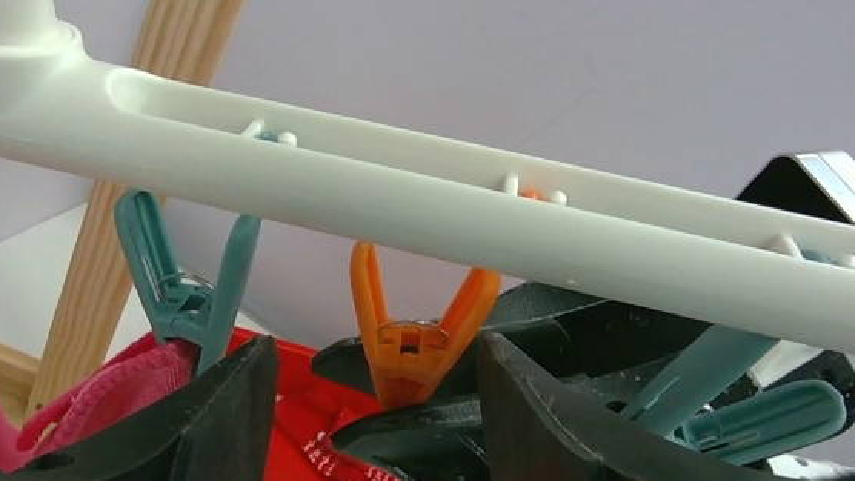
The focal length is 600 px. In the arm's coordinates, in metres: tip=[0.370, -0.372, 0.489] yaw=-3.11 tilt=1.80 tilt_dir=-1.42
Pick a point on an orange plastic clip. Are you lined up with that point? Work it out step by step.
Orange plastic clip: at (408, 332)
Going straight down, the gripper lands at: (374, 348)
Gap right in the image ≈ 0.006 m
Gap up in the image ≈ 0.002 m
Image right, in the arm's axes = (cos(yaw), sin(yaw)) = (cos(-3.11), sin(-3.11)) = (-1.000, -0.032)
Image up, in the arm's axes = (-sin(yaw), cos(yaw)) = (0.032, -1.000)
Move = gap right × image right + gap up × image up = 0.006 × (-1.000, -0.032) + 0.002 × (0.032, -1.000) = (-0.006, -0.002) m
Goal = tip + move = (0.370, -0.372) + (-0.006, -0.002) = (0.364, -0.374) m
Length of the move = √((-0.006)² + (-0.002)²) = 0.006 m
Lined up (within 0.02 m)? 0.006 < 0.02, so yes
